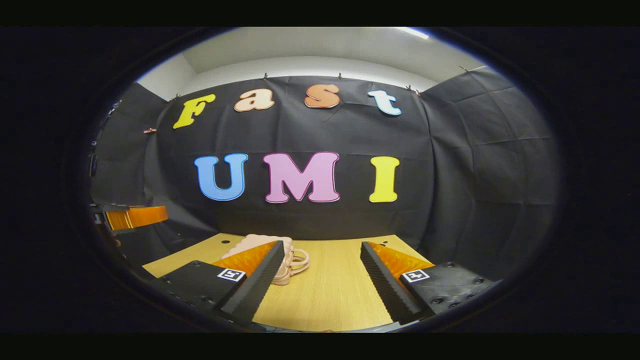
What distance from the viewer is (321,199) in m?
0.736

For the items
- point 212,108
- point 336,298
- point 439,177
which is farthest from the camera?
point 439,177

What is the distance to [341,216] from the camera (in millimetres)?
765

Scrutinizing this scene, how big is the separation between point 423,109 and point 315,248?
116.6cm

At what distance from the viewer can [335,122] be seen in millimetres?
660

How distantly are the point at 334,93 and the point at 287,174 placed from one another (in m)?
0.558

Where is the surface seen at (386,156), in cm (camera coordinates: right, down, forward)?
(33.8, -20.5, 70.4)

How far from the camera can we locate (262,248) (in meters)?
0.122

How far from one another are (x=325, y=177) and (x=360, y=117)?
40.0cm

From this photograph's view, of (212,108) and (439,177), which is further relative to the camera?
(439,177)

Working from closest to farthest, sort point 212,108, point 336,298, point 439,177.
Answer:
point 336,298 → point 212,108 → point 439,177

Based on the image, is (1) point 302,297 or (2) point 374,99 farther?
(2) point 374,99

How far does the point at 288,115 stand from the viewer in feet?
2.084

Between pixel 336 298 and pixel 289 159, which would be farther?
pixel 289 159

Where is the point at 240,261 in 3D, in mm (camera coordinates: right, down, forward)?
(-60, 59, 90)

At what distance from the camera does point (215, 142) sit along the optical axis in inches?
24.45

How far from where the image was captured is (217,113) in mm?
569

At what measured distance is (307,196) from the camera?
0.731 metres

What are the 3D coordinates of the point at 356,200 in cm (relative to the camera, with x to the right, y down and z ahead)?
(18.2, 4.9, 74.7)

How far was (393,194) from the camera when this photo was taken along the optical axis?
750 mm

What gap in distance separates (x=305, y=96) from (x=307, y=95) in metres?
0.014

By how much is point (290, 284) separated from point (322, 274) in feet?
0.431

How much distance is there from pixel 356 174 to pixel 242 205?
2.010 ft
